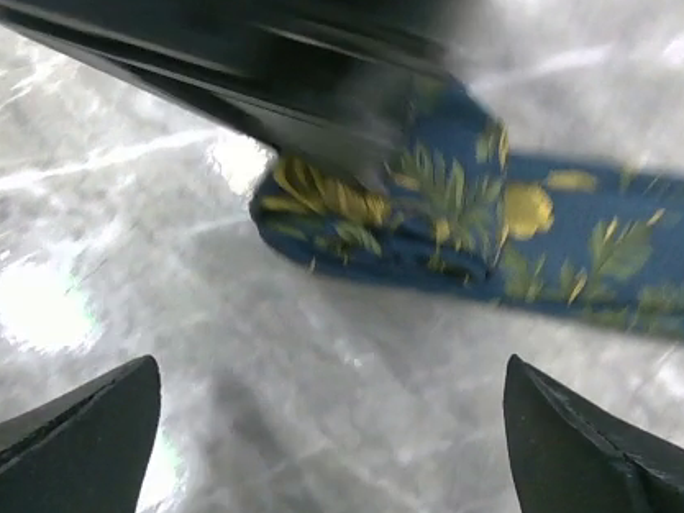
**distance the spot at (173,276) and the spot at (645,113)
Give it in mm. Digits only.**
161

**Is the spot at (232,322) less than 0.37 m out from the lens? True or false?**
True

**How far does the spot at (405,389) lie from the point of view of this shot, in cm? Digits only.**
18.6

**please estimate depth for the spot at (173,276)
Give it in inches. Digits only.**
7.6

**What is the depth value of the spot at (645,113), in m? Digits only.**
0.213

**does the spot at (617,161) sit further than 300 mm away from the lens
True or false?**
False

